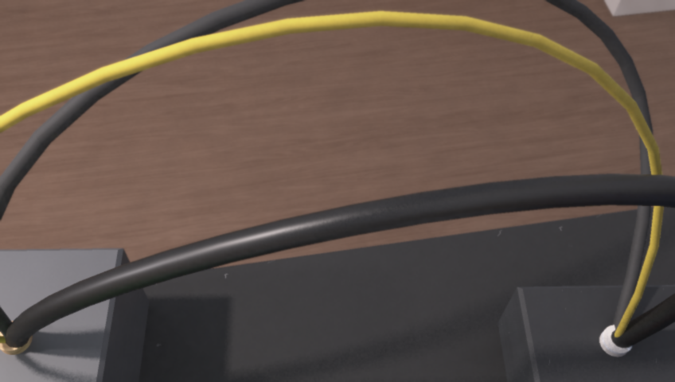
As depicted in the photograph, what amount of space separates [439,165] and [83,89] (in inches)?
46.62

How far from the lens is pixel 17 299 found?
332 millimetres

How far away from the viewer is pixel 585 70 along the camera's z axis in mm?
192

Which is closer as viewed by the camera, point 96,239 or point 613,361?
point 613,361

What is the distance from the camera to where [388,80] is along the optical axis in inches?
56.48

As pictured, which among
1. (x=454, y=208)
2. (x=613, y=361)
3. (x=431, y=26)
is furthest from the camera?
(x=613, y=361)

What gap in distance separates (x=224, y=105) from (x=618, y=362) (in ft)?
3.734

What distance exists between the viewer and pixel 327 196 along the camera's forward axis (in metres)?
1.275

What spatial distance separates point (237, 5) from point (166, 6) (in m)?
1.398

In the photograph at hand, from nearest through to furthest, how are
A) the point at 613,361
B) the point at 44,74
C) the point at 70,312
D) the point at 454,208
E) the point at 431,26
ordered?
the point at 431,26
the point at 454,208
the point at 70,312
the point at 613,361
the point at 44,74

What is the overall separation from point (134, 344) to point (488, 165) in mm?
1038

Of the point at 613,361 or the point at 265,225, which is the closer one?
the point at 265,225

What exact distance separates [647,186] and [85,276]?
25.3 centimetres

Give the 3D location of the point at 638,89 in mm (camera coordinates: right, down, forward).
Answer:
(141, -47, 327)

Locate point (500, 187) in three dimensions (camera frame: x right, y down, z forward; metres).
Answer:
(0.051, -0.001, 0.217)

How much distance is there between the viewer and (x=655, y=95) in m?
1.429

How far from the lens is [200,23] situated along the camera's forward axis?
0.226 meters

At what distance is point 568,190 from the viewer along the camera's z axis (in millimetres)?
217

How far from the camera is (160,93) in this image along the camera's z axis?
1402mm

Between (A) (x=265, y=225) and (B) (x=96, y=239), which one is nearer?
(A) (x=265, y=225)

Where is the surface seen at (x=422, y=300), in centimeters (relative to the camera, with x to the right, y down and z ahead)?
(5.0, 6.4, 41.0)

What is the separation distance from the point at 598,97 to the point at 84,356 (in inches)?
51.41

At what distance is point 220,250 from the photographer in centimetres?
23.2
